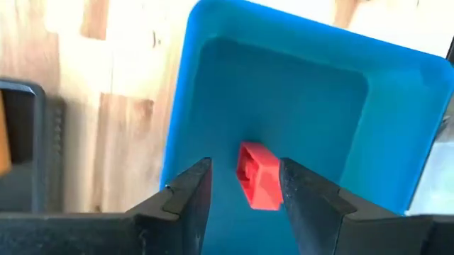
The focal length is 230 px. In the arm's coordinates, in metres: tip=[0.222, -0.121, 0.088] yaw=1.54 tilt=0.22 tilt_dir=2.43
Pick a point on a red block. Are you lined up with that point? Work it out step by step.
Red block: at (257, 176)
Where the gripper would land: (224, 130)
Error right in the picture ≈ 0.013 m
Error up in the picture ≈ -0.018 m
Picture right, in the arm's axes = (cos(yaw), sin(yaw)) = (cos(1.54), sin(1.54)) = (0.031, 1.000)
Picture up, in the arm's axes = (-sin(yaw), cos(yaw)) = (-1.000, 0.031)
Move = error right · picture right + error up · picture up = 0.013 · (0.031, 1.000) + (-0.018) · (-1.000, 0.031) = (0.018, 0.012) m
Goal = tip + move = (0.222, -0.121) + (0.018, 0.012) = (0.240, -0.109) m
Distance to move = √(0.018² + 0.012²) = 0.022 m
Lined up (within 0.02 m)? 0.022 ≥ 0.02, so no
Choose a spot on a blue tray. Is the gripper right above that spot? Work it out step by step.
Blue tray: at (397, 84)
Where the gripper would land: (224, 130)
Error right in the picture ≈ 0.146 m
Error up in the picture ≈ 0.042 m
Picture right, in the arm's axes = (cos(yaw), sin(yaw)) = (cos(1.54), sin(1.54)) = (0.031, 1.000)
Picture up, in the arm's axes = (-sin(yaw), cos(yaw)) = (-1.000, 0.031)
Move = error right · picture right + error up · picture up = 0.146 · (0.031, 1.000) + 0.042 · (-1.000, 0.031) = (-0.037, 0.147) m
Goal = tip + move = (0.222, -0.121) + (-0.037, 0.147) = (0.185, 0.026) m
Distance to move = √((-0.037)² + 0.147²) = 0.152 m
Lined up (within 0.02 m)? 0.152 ≥ 0.02, so no
